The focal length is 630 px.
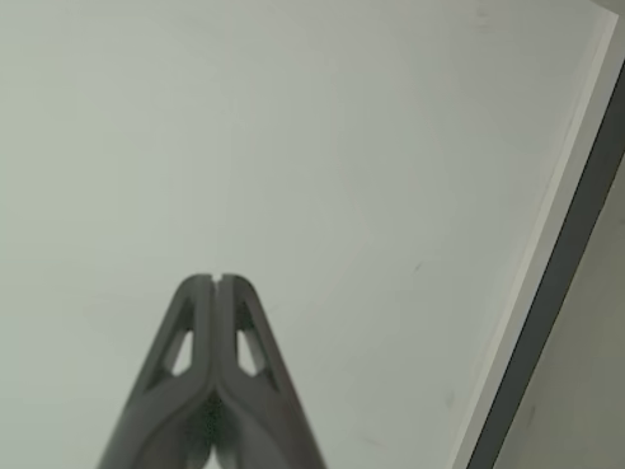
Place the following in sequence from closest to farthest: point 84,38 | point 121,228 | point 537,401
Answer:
point 84,38 < point 121,228 < point 537,401

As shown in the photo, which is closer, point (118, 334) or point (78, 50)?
point (78, 50)

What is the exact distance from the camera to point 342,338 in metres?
0.79

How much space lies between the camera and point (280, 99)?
0.63 metres

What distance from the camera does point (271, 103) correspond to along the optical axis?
0.63m

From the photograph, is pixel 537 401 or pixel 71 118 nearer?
pixel 71 118

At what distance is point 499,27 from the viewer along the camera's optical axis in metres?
0.64

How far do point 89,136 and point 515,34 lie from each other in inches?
17.15

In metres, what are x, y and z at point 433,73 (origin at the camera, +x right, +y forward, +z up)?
(0.119, 0.651, 0.162)

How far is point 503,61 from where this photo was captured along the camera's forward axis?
0.66m

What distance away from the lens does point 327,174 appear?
0.68 meters

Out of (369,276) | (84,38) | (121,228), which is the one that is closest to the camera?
(84,38)

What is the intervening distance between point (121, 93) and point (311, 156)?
0.679 feet

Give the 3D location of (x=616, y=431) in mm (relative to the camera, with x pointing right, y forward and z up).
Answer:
(330, 720, -216)

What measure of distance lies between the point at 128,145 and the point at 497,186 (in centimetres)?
40.5

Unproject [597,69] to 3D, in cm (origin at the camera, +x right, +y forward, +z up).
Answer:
(28.7, 68.1, 16.8)

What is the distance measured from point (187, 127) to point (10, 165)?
18.8 centimetres

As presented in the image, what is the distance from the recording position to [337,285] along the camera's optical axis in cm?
75.0

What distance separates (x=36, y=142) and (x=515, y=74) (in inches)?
19.38

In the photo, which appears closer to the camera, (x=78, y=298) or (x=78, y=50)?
(x=78, y=50)

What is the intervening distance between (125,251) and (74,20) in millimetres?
248

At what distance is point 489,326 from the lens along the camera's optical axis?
0.82 metres

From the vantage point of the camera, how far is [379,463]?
0.90 meters
